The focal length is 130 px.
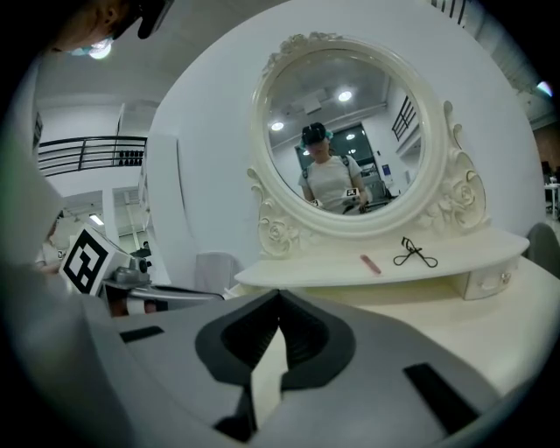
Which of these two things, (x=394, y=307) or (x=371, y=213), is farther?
(x=371, y=213)

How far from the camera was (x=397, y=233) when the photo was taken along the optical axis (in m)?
0.241

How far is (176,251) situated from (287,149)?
3.091ft

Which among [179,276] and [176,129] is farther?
[176,129]

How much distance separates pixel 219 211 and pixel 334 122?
1.997 feet

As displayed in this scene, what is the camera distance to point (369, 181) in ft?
0.961

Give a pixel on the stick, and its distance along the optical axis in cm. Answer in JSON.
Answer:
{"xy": [370, 263], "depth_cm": 24.2}

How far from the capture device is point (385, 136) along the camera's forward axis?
251mm

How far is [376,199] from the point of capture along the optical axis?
28.5 cm

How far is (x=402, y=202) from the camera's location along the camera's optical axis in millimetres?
227

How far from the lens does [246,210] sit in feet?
1.726

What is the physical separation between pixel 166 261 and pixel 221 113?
0.950m

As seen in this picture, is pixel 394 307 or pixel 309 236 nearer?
pixel 394 307

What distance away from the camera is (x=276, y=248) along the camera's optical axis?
42.7 cm

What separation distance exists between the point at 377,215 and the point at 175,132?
156.4 cm

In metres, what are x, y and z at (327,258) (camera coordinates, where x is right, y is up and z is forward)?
(0.124, -0.092, 0.341)

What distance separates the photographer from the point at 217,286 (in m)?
0.635

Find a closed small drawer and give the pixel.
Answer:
(490, 283)

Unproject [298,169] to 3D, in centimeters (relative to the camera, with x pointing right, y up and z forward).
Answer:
(5.0, 16.6, 37.4)
